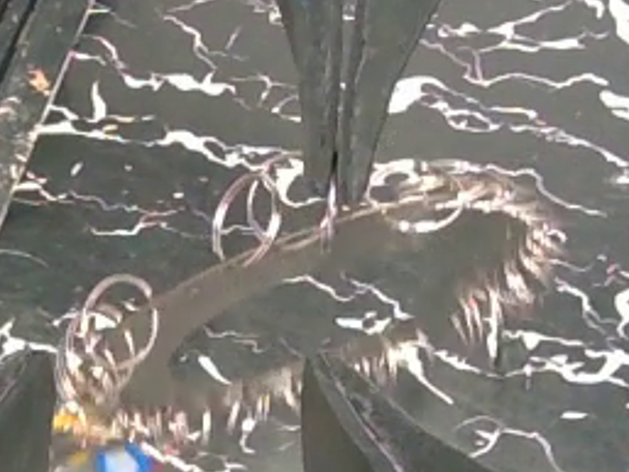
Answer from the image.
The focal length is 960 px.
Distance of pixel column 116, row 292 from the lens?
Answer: About 45.8 cm from the camera.
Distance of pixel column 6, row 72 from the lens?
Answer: About 50.2 cm from the camera.
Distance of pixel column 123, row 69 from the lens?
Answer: About 50.3 cm from the camera.
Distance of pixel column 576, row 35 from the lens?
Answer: About 53.6 cm from the camera.
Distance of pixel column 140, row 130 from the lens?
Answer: About 49.1 cm from the camera.
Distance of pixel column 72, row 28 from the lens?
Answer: About 51.2 cm from the camera.
